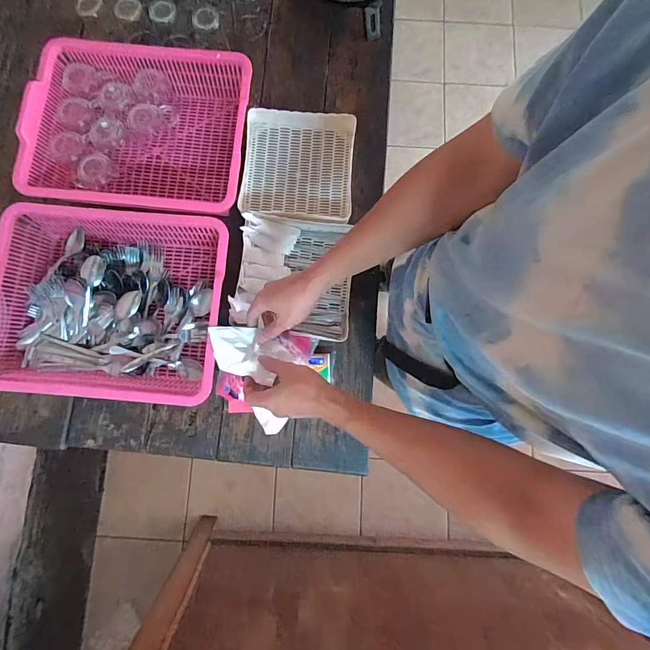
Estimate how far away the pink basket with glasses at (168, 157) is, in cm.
72.3
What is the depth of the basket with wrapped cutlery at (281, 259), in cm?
70.5
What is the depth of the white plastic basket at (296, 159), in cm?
75.0
